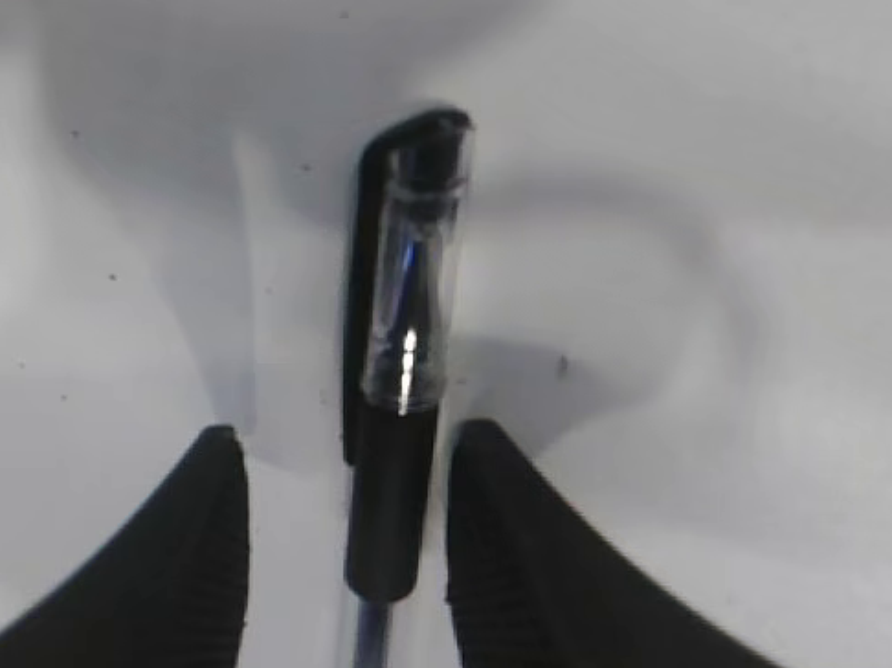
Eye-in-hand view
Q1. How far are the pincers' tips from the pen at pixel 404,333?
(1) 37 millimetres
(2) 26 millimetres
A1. (2)

